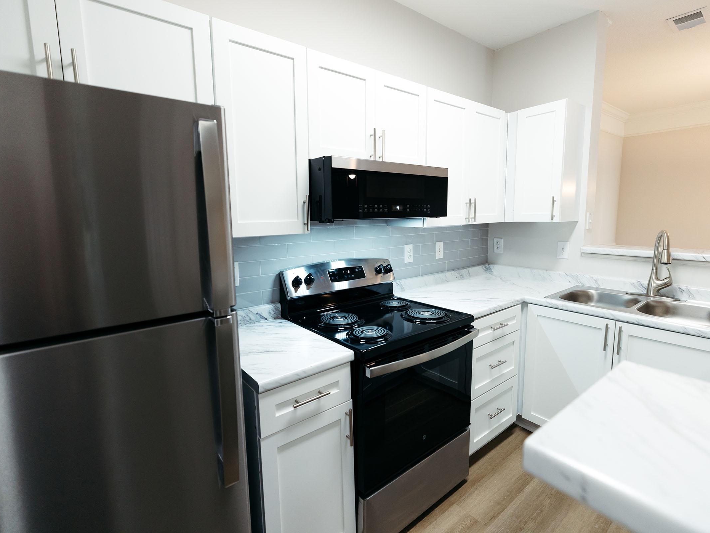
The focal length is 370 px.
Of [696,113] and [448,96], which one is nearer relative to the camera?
[448,96]

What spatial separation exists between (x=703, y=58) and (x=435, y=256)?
3.05m

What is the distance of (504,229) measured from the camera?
3135mm

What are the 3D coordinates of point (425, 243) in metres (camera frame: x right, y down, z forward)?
(0.51, -0.17, 2.69)

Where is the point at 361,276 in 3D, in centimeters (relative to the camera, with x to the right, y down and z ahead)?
(4, 6, 218)

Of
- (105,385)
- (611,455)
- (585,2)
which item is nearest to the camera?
(611,455)

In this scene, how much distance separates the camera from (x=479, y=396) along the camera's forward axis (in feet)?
6.85

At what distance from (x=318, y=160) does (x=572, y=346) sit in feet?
5.81

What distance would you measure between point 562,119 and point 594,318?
1.29 metres

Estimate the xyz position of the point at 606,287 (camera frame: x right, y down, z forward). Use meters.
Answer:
(1.69, 0.14, 2.52)

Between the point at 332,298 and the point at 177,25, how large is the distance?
1.35 m

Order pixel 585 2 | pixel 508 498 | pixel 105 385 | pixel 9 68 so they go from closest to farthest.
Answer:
pixel 105 385, pixel 9 68, pixel 508 498, pixel 585 2

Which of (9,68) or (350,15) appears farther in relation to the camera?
(350,15)

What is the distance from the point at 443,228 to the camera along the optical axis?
110 inches

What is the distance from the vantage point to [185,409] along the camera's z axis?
0.94 meters

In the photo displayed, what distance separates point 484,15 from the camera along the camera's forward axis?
254cm

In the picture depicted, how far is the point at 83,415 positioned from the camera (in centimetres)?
80

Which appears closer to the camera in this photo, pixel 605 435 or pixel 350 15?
pixel 605 435

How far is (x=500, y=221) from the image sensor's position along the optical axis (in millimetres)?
2703

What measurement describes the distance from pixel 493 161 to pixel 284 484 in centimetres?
231

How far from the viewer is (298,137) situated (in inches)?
63.3

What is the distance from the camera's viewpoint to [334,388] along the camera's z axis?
4.67 feet

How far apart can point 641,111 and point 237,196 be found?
6218 mm
